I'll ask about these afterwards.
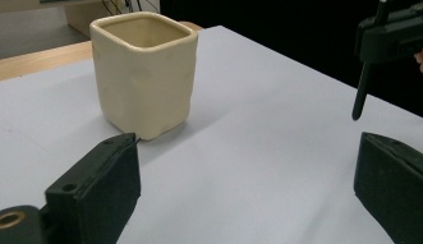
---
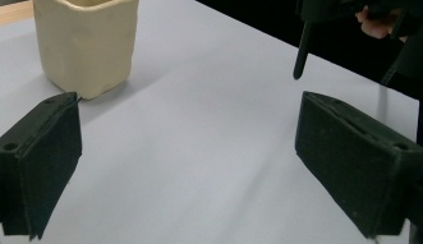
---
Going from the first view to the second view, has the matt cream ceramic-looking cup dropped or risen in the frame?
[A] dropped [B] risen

B

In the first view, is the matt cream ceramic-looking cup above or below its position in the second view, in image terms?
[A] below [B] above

A

